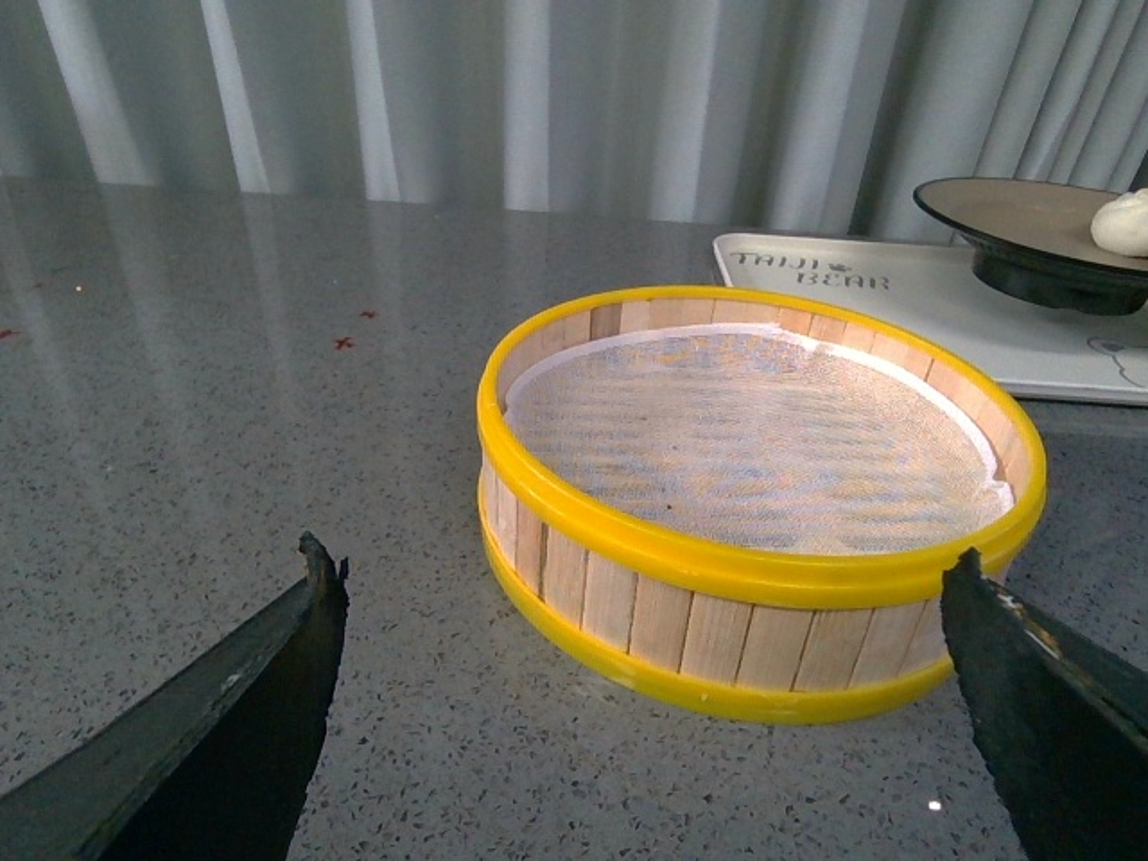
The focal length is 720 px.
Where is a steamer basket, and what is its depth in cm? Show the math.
Pixel: (720, 628)
Opposite edges: (483, 461), (1019, 550)
Span in pixels = √((1019 - 483)² + (550 - 461)²) = 543 px
True span ≈ 17.7 cm
Depth = focal length · true span / span in pixels = 720 · 17.7 / 543 = 23.5 cm
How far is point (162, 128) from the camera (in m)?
0.737
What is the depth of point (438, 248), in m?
0.628
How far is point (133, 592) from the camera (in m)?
0.268
